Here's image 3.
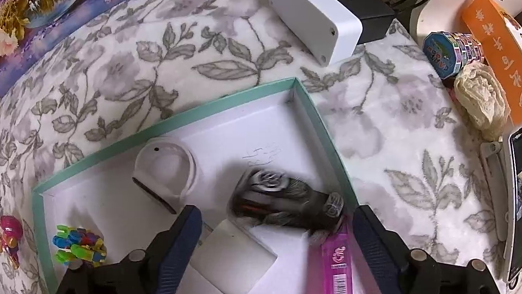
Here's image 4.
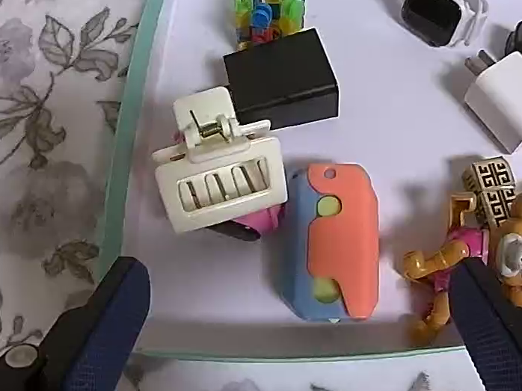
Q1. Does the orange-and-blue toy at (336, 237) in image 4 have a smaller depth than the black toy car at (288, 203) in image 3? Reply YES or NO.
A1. NO

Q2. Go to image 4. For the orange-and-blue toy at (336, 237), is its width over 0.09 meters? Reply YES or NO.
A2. NO

